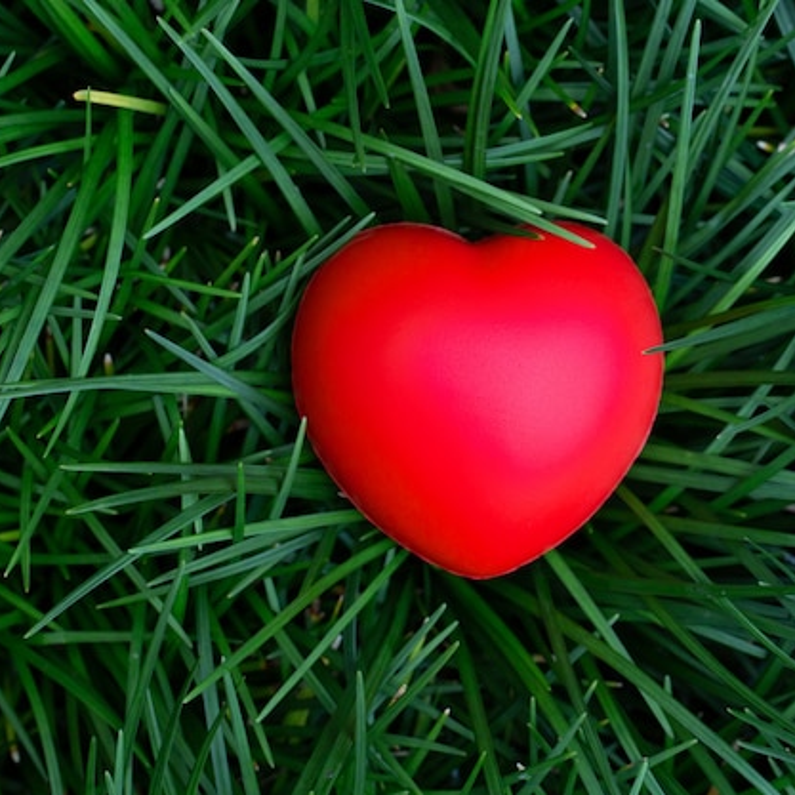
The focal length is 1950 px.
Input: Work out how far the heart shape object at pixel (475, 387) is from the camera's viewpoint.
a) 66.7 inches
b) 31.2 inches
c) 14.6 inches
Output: c
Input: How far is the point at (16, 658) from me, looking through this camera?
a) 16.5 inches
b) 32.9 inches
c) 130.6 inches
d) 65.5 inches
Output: a
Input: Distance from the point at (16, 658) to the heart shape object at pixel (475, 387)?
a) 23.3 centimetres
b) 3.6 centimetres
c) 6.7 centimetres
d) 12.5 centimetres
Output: d
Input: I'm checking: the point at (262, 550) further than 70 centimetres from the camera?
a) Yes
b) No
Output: b
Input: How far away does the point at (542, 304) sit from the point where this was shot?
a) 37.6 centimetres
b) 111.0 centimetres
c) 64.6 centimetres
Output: a
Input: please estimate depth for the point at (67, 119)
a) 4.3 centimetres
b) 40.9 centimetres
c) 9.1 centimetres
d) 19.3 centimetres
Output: b
